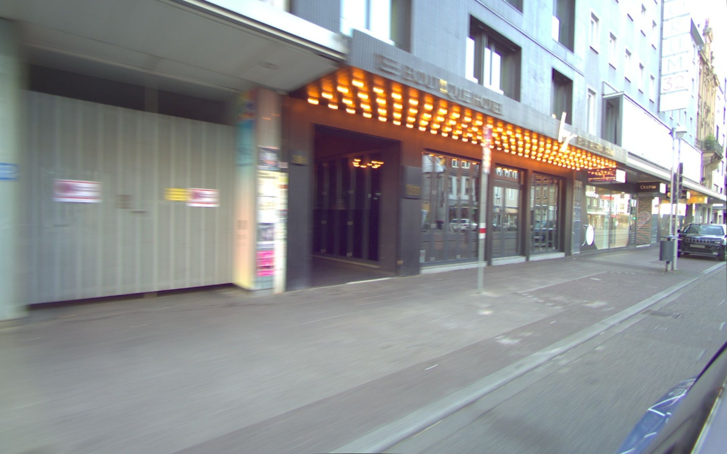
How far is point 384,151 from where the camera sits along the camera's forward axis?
9072mm

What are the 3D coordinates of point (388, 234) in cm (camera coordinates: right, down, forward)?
(71, 28, 898)

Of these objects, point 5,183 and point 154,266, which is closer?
point 5,183

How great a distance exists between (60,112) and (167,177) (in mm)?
1568

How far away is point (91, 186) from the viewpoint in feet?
18.1

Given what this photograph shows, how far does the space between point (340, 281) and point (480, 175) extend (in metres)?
5.86

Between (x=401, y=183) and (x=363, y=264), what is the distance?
2.34m

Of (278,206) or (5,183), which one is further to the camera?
(278,206)

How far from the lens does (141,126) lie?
19.4 feet

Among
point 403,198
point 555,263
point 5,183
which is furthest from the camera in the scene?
point 555,263

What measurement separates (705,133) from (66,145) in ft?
151

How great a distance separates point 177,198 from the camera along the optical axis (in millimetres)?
6289

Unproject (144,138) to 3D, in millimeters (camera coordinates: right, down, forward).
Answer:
(-3386, -1283, 5926)

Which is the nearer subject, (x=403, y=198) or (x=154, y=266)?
(x=154, y=266)

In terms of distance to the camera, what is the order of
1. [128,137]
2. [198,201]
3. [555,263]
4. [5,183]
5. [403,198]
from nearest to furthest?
[5,183] < [128,137] < [198,201] < [403,198] < [555,263]

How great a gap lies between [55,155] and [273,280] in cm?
356

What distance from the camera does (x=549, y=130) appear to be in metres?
9.27

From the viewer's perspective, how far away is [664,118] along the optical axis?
20.4 m

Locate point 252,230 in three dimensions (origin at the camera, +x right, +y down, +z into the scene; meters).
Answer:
(-1.82, 0.14, 6.43)

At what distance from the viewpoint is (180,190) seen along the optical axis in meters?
6.27

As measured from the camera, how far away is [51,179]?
17.1 feet

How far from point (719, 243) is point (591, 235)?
4.92 meters

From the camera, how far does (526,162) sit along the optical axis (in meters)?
12.4
